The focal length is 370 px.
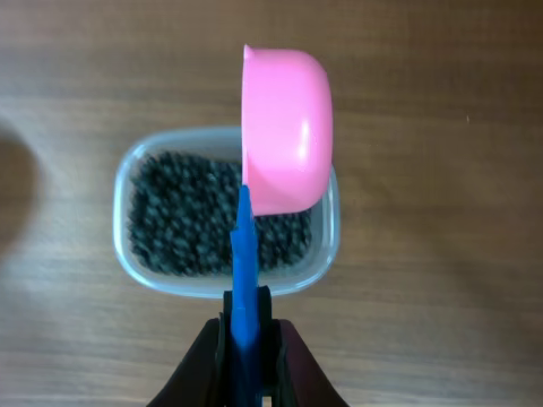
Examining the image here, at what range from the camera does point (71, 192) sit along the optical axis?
327 millimetres

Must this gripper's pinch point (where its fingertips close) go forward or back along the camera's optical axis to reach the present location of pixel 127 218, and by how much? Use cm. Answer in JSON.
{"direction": "forward", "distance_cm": 16.2}

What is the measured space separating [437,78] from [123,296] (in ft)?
1.167

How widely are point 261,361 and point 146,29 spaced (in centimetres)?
35.9

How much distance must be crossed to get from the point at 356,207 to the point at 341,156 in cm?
4.9

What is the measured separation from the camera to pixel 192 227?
277 mm

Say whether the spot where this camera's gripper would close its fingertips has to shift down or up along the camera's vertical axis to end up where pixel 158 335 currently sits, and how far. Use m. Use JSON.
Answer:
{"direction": "down", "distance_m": 0.081}

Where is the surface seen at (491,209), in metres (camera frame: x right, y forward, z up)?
(0.200, 0.345, -0.006)

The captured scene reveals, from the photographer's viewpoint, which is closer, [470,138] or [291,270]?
[291,270]

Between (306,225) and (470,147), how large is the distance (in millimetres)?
178

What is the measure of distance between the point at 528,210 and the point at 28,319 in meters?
0.462

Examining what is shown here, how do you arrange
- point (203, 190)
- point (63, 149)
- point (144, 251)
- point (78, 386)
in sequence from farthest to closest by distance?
point (63, 149), point (78, 386), point (203, 190), point (144, 251)

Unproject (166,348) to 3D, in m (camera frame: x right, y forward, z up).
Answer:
(-0.092, 0.315, -0.127)

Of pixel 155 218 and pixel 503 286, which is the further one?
pixel 503 286

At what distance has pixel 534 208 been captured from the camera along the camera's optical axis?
0.347 meters

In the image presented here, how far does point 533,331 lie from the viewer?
0.333 metres

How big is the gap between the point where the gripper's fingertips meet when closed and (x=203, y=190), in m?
0.198

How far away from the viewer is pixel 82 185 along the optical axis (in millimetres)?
329

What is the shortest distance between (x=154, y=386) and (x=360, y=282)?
201mm

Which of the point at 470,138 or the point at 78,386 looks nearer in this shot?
the point at 78,386

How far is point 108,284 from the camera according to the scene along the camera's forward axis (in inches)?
12.57

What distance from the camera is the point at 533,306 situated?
0.336 metres

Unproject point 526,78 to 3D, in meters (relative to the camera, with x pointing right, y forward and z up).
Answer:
(0.244, 0.363, 0.120)

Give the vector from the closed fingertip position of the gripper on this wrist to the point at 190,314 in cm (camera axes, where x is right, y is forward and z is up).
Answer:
(-6.6, 22.5, -6.4)

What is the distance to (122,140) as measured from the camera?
33.6 centimetres

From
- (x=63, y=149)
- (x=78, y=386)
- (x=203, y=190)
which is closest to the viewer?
(x=203, y=190)

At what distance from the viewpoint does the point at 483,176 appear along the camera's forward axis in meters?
0.349
